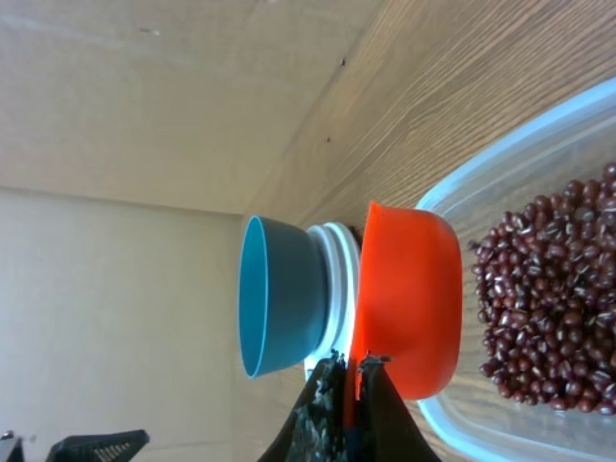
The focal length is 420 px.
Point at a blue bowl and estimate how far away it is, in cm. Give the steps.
Pixel: (282, 277)
Edges: (283, 223), (283, 368)
Size in pixels = 368 − 223 = 145 px
Real size ≈ 14.0 cm
Depth = focal length × real size ÷ size in pixels = 420 × 14.0 ÷ 145 = 40.6 cm
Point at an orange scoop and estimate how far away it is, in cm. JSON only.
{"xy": [408, 307], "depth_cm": 11.2}
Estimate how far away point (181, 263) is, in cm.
114.5
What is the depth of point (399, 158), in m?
0.381
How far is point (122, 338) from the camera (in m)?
1.055
